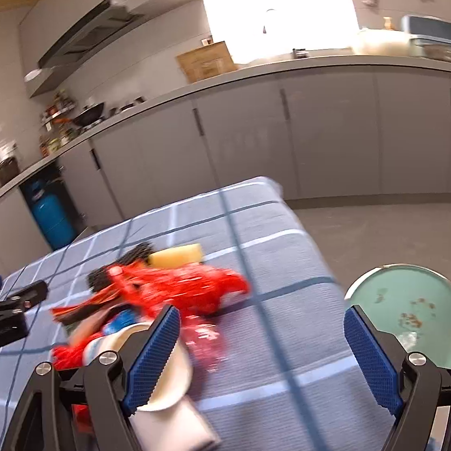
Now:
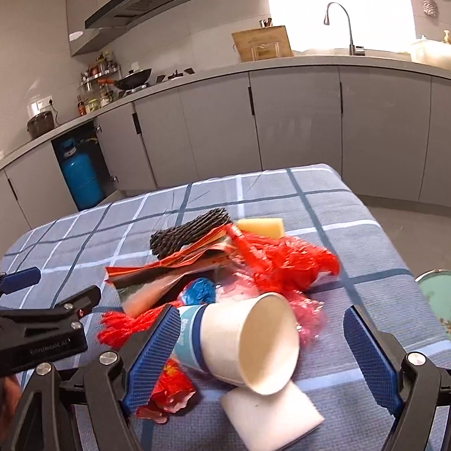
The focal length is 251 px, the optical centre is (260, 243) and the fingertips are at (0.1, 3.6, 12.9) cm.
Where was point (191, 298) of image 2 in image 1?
[113, 330]
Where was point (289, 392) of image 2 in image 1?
[182, 410]
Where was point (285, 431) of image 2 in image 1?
[176, 445]
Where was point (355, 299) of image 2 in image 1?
[264, 316]
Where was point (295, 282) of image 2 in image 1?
[190, 308]
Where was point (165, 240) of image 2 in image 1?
[98, 278]
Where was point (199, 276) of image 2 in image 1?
[123, 308]
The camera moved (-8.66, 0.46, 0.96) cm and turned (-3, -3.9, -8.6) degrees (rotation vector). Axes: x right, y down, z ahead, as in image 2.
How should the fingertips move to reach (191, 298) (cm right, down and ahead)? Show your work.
Same point in image 1: (113, 330)
Lens distortion: too large to triangulate
Depth by eye ≈ 23.2 cm
Right of the camera ≈ -6.7 cm
Down from the camera ≈ 5.4 cm
From the fingertips = (right, down, depth) - fingertips = (-6.7, 5.4, 23.2) - (0.1, 3.6, 12.9) = (-6.8, 1.8, 10.3) cm
Is that point where the fingertips would close? no
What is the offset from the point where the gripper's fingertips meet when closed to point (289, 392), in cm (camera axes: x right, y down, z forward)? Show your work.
Same point in image 1: (182, 410)
Lens distortion: too large to triangulate
Depth by eye ≈ 15.1 cm
Right of the camera ≈ 2.0 cm
Down from the camera ≈ 10.3 cm
From the fingertips = (right, down, depth) - fingertips = (2.0, 10.3, 15.1) - (0.1, 3.6, 12.9) = (1.9, 6.7, 2.2) cm
Is that point where the fingertips would close? no
